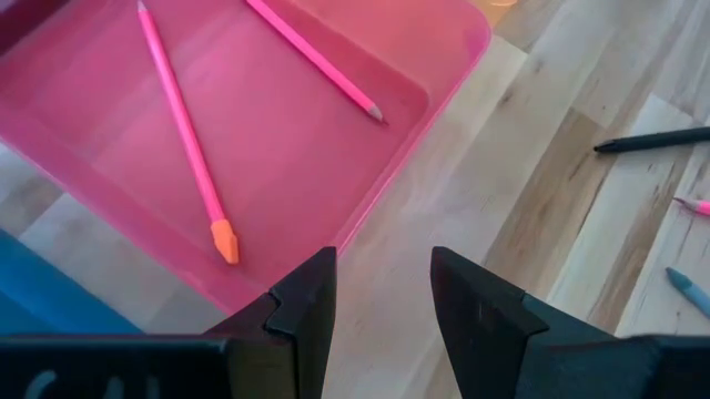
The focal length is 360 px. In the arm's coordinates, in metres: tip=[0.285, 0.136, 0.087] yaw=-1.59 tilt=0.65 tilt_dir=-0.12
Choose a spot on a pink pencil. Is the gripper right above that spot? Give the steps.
Pink pencil: at (223, 233)
Where the gripper would land: (362, 287)
Error right in the picture ≈ -0.078 m
Error up in the picture ≈ 0.029 m
Picture right, in the arm's axes = (cos(yaw), sin(yaw)) = (cos(-1.59), sin(-1.59)) = (-0.019, -1.000)
Picture up, in the arm's axes = (-sin(yaw), cos(yaw)) = (1.000, -0.019)
Move = error right * picture right + error up * picture up = -0.078 * (-0.019, -1.000) + 0.029 * (1.000, -0.019) = (0.030, 0.077) m
Goal = tip + move = (0.285, 0.136) + (0.030, 0.077) = (0.315, 0.213) m
Distance to move = sqrt(0.030^2 + 0.077^2) = 0.083 m
Lined up (within 0.02 m)? 0.083 >= 0.02, so no
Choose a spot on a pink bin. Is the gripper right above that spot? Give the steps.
Pink bin: at (306, 160)
Where the gripper would land: (362, 287)
Error right in the picture ≈ -0.034 m
Error up in the picture ≈ 0.077 m
Picture right, in the arm's axes = (cos(yaw), sin(yaw)) = (cos(-1.59), sin(-1.59)) = (-0.019, -1.000)
Picture up, in the arm's axes = (-sin(yaw), cos(yaw)) = (1.000, -0.019)
Move = error right * picture right + error up * picture up = -0.034 * (-0.019, -1.000) + 0.077 * (1.000, -0.019) = (0.078, 0.033) m
Goal = tip + move = (0.285, 0.136) + (0.078, 0.033) = (0.363, 0.169) m
Distance to move = sqrt(0.078^2 + 0.033^2) = 0.085 m
Lined up (within 0.02 m)? 0.085 >= 0.02, so no
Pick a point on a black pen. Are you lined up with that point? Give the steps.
Black pen: at (677, 137)
Where the gripper would land: (362, 287)
Error right in the picture ≈ 0.219 m
Error up in the picture ≈ 0.101 m
Picture right, in the arm's axes = (cos(yaw), sin(yaw)) = (cos(-1.59), sin(-1.59)) = (-0.019, -1.000)
Picture up, in the arm's axes = (-sin(yaw), cos(yaw)) = (1.000, -0.019)
Move = error right * picture right + error up * picture up = 0.219 * (-0.019, -1.000) + 0.101 * (1.000, -0.019) = (0.097, -0.221) m
Goal = tip + move = (0.285, 0.136) + (0.097, -0.221) = (0.382, -0.085) m
Distance to move = sqrt(0.097^2 + (-0.221)^2) = 0.241 m
Lined up (within 0.02 m)? 0.241 >= 0.02, so no
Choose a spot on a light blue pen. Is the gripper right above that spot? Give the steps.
Light blue pen: at (691, 292)
Where the gripper would land: (362, 287)
Error right in the picture ≈ 0.204 m
Error up in the picture ≈ -0.002 m
Picture right, in the arm's axes = (cos(yaw), sin(yaw)) = (cos(-1.59), sin(-1.59)) = (-0.019, -1.000)
Picture up, in the arm's axes = (-sin(yaw), cos(yaw)) = (1.000, -0.019)
Move = error right * picture right + error up * picture up = 0.204 * (-0.019, -1.000) + (-0.002) * (1.000, -0.019) = (-0.006, -0.204) m
Goal = tip + move = (0.285, 0.136) + (-0.006, -0.204) = (0.279, -0.068) m
Distance to move = sqrt((-0.006)^2 + (-0.204)^2) = 0.204 m
Lined up (within 0.02 m)? 0.204 >= 0.02, so no
